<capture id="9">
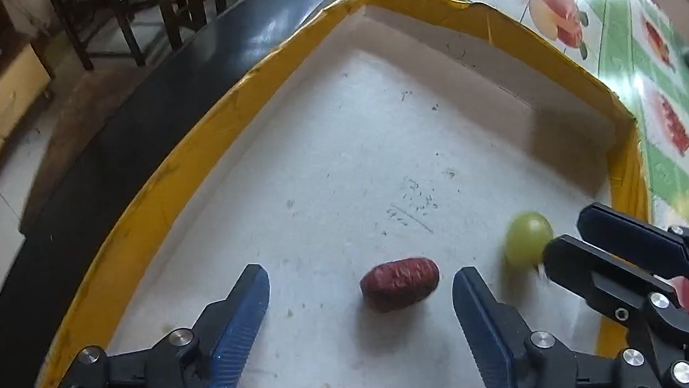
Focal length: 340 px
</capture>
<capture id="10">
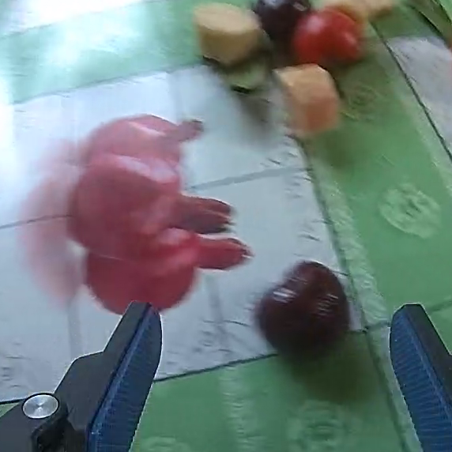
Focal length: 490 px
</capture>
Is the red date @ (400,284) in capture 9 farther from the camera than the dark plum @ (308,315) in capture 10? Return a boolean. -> false
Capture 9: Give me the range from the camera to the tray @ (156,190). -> 9.6 cm
